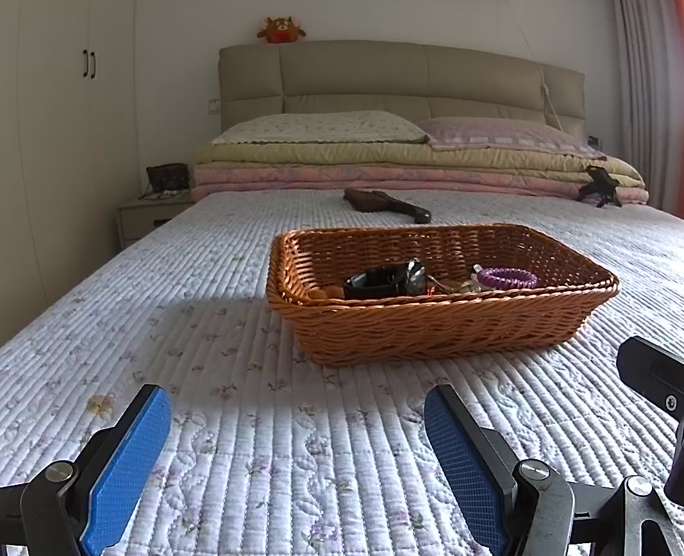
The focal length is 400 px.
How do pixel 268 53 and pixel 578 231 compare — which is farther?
pixel 268 53

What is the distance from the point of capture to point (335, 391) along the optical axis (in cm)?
25.9

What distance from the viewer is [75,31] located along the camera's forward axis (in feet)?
3.585

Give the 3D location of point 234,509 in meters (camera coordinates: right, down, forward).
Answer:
(-0.049, 0.111, 0.161)

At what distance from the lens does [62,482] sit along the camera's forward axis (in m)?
0.059

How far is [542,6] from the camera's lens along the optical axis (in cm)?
162.8

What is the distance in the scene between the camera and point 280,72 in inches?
62.94

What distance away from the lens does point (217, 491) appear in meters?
0.170

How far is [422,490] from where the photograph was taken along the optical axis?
17.7 centimetres

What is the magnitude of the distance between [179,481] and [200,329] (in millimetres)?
173

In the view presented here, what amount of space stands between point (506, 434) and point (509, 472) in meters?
0.160

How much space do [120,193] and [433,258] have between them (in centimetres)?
171.8

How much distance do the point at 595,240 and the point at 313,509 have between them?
2.418ft

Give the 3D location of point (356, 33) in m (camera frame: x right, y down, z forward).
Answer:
(0.098, -1.201, 1.685)

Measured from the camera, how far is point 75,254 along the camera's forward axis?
1.293 metres

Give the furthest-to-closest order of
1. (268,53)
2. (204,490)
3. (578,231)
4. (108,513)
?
1. (268,53)
2. (578,231)
3. (204,490)
4. (108,513)

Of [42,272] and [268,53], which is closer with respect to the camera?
[42,272]

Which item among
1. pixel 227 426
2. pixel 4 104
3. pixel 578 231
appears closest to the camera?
pixel 227 426

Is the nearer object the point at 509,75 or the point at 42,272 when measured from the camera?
the point at 42,272

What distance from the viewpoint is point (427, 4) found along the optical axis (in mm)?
1636

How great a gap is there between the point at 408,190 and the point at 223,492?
1.113 meters

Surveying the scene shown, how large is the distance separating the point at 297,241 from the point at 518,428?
271mm

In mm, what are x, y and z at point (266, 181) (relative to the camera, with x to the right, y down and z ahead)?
(-225, -291, 1160)
